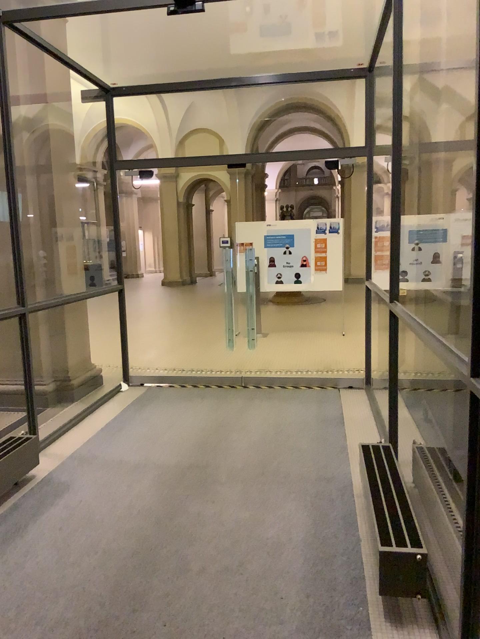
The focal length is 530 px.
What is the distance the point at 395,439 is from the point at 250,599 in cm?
113

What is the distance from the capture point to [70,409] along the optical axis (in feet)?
16.1

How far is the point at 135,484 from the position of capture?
3502 mm

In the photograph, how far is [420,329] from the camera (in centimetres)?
235

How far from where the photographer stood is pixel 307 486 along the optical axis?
11.2ft

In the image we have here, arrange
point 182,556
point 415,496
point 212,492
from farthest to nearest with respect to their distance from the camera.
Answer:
point 212,492
point 415,496
point 182,556

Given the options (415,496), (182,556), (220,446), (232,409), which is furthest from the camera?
(232,409)

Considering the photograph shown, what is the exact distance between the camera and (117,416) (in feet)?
15.8

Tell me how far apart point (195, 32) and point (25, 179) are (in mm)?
1791

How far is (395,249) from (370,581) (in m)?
2.09

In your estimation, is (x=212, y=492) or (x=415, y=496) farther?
(x=212, y=492)

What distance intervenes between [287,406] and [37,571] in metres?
2.79

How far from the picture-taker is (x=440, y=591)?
243 centimetres

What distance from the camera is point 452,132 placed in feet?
14.9

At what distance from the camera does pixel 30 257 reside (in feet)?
14.0

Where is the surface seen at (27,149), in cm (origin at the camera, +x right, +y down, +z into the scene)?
(-165, -127, 415)

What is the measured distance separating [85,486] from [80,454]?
0.55m

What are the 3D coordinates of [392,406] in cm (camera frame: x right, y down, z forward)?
(85, 52, 293)

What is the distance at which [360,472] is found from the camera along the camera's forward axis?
2963mm

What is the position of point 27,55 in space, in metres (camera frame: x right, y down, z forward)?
(-1.64, -2.00, 4.12)

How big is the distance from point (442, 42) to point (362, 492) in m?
3.81

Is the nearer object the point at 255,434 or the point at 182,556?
the point at 182,556

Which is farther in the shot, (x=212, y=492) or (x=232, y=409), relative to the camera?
(x=232, y=409)
